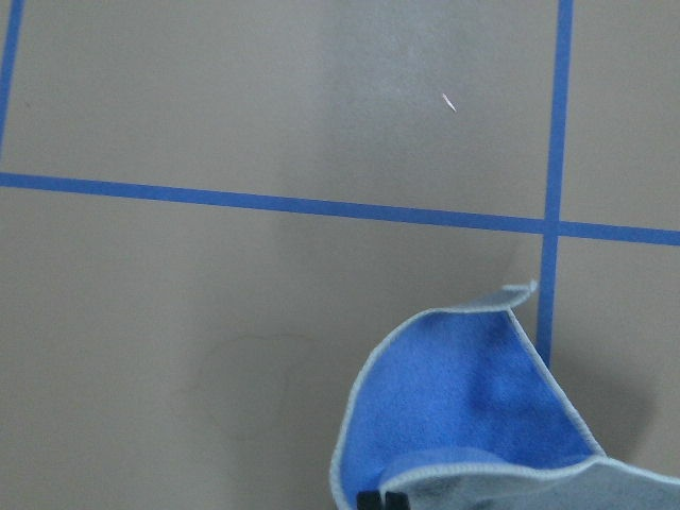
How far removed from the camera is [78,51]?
1.199 ft

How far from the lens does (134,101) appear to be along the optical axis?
36.0cm

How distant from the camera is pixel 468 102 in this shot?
1.130ft

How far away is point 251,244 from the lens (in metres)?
0.347

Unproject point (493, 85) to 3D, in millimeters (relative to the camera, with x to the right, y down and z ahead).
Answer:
(107, -118, 344)

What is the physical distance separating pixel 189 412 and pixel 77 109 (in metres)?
0.236

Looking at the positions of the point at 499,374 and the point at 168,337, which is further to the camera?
the point at 168,337

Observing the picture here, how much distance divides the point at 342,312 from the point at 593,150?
0.205 meters

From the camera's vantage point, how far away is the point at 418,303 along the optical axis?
33.8cm

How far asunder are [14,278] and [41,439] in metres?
0.117

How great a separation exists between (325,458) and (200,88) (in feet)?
0.906

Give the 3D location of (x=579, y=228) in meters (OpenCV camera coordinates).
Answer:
(0.162, -0.017, 0.334)

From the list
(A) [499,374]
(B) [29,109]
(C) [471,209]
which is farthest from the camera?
(B) [29,109]

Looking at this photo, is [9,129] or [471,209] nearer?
[471,209]

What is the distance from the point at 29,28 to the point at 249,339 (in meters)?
0.289

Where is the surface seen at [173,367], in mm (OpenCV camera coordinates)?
(-118, 80, 345)

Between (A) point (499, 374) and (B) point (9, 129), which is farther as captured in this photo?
(B) point (9, 129)

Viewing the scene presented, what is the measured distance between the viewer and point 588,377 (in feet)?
1.074

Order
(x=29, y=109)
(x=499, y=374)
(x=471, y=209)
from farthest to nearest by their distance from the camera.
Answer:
(x=29, y=109) → (x=471, y=209) → (x=499, y=374)

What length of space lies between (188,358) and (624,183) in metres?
0.324

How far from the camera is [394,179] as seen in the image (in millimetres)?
344

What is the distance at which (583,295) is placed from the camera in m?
0.331

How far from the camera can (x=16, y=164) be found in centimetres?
36.3
